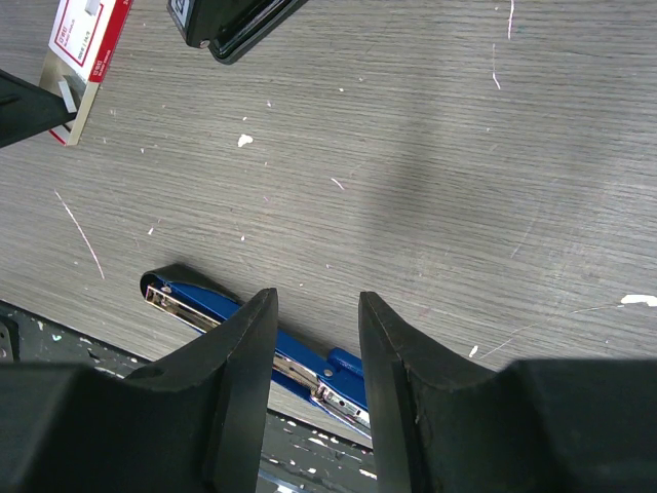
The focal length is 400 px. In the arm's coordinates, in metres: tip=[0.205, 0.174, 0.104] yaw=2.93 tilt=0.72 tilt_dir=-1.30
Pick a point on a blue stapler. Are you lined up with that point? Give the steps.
Blue stapler: at (332, 384)
Going straight down, the gripper lands at: (380, 244)
Error right in the picture ≈ -0.020 m
Error up in the picture ≈ -0.083 m
Picture right, in the arm's axes = (cos(yaw), sin(yaw)) = (cos(2.93), sin(2.93)) = (-0.978, 0.210)
Picture up, in the arm's axes = (-sin(yaw), cos(yaw)) = (-0.210, -0.978)
Move = error right * picture right + error up * picture up = -0.020 * (-0.978, 0.210) + (-0.083) * (-0.210, -0.978) = (0.037, 0.077) m
New position = tip + move = (0.205, 0.174) + (0.037, 0.077) = (0.242, 0.251) m
Length of the move = sqrt(0.037^2 + 0.077^2) = 0.085 m
Lined up (within 0.02 m)? 0.085 >= 0.02, so no
